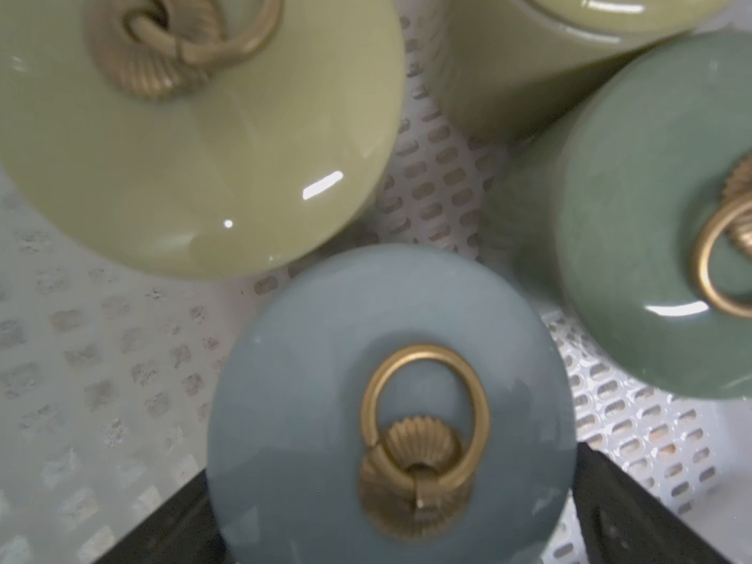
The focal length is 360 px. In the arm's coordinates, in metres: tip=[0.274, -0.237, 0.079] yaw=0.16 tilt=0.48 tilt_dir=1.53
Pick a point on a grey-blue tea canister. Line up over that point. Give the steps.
Grey-blue tea canister: at (393, 445)
Where the gripper would land: (416, 457)
Offset right in the image ≈ -0.006 m
Offset up in the image ≈ 0.016 m
Image right, in the arm's axes = (cos(yaw), sin(yaw)) = (cos(0.16), sin(0.16)) = (0.987, 0.159)
Image up, in the arm's axes = (-sin(yaw), cos(yaw)) = (-0.159, 0.987)
Move = offset right · image right + offset up · image up = -0.006 · (0.987, 0.159) + 0.016 · (-0.159, 0.987) = (-0.008, 0.015) m
Goal = tip + move = (0.274, -0.237) + (-0.008, 0.015) = (0.266, -0.222) m
Distance to move = √((-0.008)² + 0.015²) = 0.017 m
Lined up before the move (within 0.02 m)? 0.017 < 0.02, so yes
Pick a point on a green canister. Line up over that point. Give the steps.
Green canister: at (692, 211)
Where the gripper would land: (416, 457)
Offset right in the image ≈ 0.058 m
Offset up in the image ≈ 0.058 m
Image right, in the arm's axes = (cos(yaw), sin(yaw)) = (cos(0.16), sin(0.16)) = (0.987, 0.159)
Image up, in the arm's axes = (-sin(yaw), cos(yaw)) = (-0.159, 0.987)
Move = offset right · image right + offset up · image up = 0.058 · (0.987, 0.159) + 0.058 · (-0.159, 0.987) = (0.048, 0.066) m
Goal = tip + move = (0.274, -0.237) + (0.048, 0.066) = (0.322, -0.171) m
Distance to move = √(0.048² + 0.066²) = 0.082 m
Lined up before the move (within 0.02 m)? 0.082 ≥ 0.02, so no
